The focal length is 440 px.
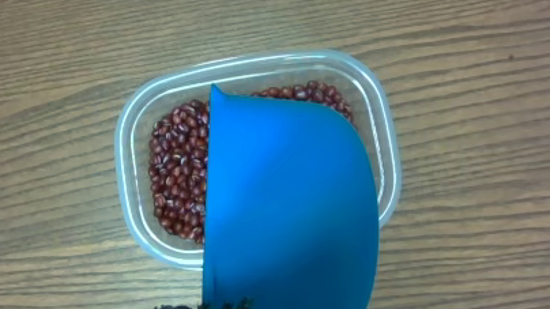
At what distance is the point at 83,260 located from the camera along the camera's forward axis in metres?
0.308

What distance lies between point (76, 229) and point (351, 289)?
10.41 inches

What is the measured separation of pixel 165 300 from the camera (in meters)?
0.308

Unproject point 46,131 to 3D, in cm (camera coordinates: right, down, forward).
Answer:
(-17.4, -1.8, 31.9)

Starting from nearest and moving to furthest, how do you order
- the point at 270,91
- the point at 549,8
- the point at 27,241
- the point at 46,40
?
the point at 270,91
the point at 27,241
the point at 46,40
the point at 549,8

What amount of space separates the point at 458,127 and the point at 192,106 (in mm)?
190

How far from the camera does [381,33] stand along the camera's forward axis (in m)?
0.341

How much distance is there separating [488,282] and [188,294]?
0.208 meters

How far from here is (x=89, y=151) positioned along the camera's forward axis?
31.8 cm

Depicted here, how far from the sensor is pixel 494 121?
336mm

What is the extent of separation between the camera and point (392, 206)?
25.1cm

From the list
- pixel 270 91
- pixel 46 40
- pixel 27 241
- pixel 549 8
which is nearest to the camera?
pixel 270 91

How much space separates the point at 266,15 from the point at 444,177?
17.5 centimetres

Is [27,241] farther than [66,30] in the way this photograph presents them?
No

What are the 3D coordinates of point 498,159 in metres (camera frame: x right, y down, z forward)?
(0.156, 0.004, 0.332)

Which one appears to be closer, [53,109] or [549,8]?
[53,109]

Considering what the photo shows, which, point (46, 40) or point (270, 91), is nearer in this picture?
point (270, 91)

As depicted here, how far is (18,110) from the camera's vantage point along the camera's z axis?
31.9 cm

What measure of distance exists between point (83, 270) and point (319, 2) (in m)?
0.266

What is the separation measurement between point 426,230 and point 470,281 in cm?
4.4

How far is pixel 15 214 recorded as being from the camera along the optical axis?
309mm

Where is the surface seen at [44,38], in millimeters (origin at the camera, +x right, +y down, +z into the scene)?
(-180, -91, 328)

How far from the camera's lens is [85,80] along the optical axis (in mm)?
325
